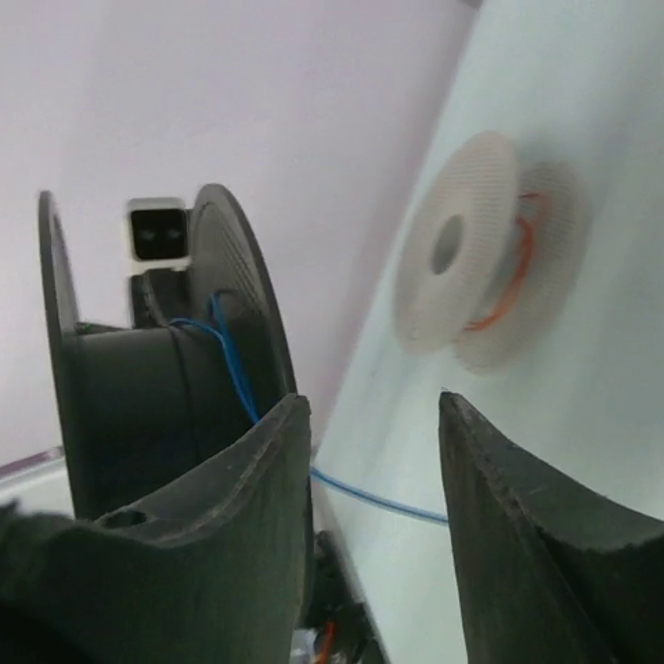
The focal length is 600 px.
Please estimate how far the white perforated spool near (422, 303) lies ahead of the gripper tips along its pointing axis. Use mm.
The approach-axis offset between the TCP and the white perforated spool near (422, 303) is 267 mm.
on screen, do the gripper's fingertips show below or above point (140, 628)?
The gripper's fingertips appear above point (140, 628) in the camera image.
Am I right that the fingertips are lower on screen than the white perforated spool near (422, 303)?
Yes.
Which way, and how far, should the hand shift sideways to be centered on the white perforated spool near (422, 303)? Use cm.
The side-to-side move that centers the gripper on the white perforated spool near (422, 303) is 3.9 cm to the right.
